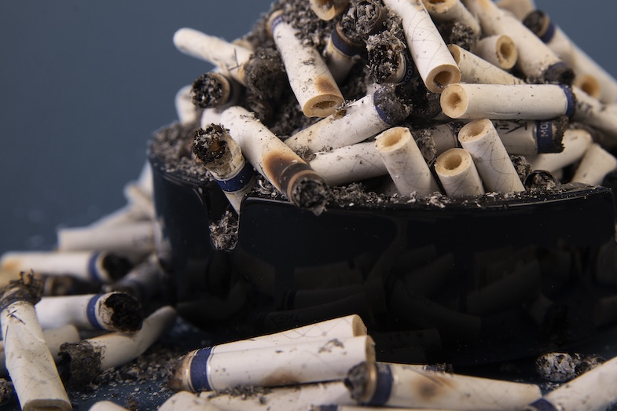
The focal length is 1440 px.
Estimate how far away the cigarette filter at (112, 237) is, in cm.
39.5
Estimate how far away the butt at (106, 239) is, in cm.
39.5
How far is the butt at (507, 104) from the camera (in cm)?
32.9
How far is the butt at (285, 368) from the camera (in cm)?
26.8
